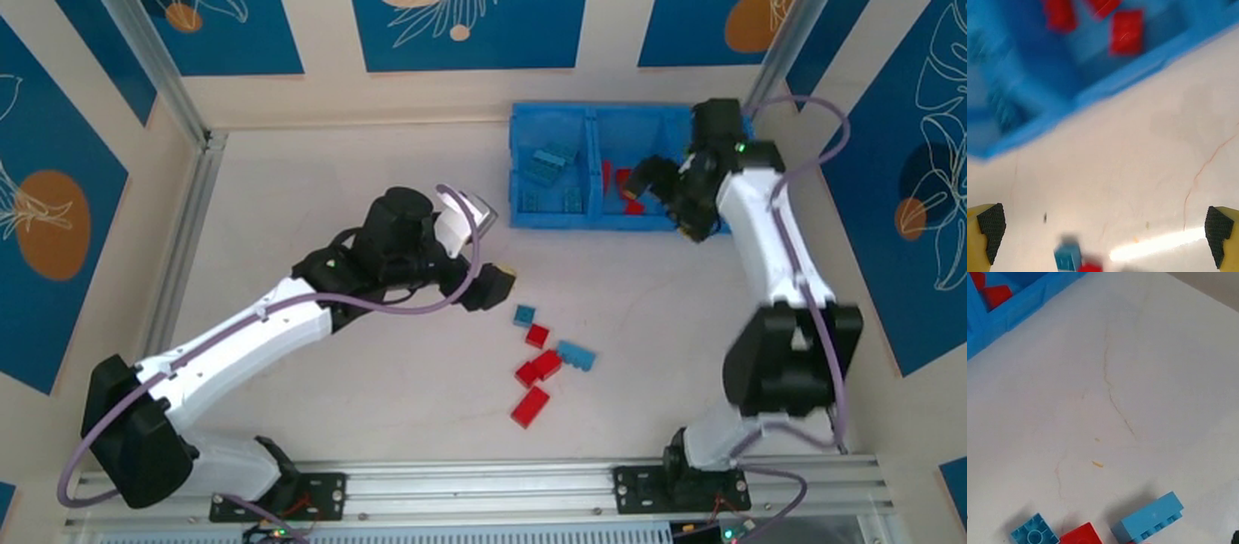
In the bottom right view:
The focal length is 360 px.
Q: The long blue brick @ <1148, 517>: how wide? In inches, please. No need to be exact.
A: 1
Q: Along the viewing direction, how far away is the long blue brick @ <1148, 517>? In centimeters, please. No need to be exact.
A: 32
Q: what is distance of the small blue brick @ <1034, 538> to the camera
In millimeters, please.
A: 314
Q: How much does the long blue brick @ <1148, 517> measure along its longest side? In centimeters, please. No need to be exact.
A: 7
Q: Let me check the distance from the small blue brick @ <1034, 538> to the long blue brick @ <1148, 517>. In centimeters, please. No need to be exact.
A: 10
